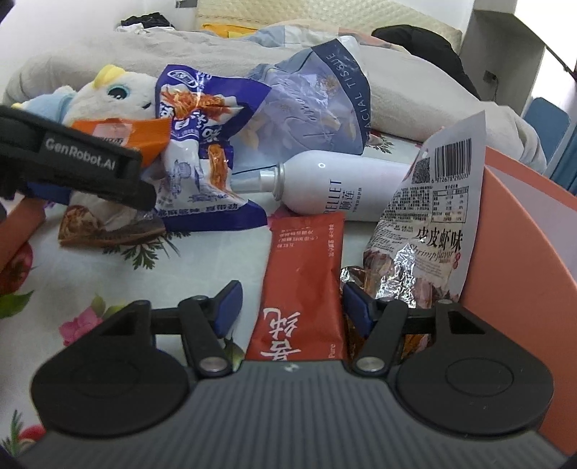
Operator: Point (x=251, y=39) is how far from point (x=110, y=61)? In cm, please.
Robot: Approximately 47 cm.
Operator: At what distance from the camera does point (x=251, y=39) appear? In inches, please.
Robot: Around 26 in.
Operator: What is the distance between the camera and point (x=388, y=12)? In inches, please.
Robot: Approximately 49 in.
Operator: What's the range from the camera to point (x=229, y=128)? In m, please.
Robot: 0.22 m from the camera.
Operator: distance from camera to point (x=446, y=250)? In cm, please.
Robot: I'd say 13 cm.
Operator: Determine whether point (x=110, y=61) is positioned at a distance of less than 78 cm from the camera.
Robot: yep
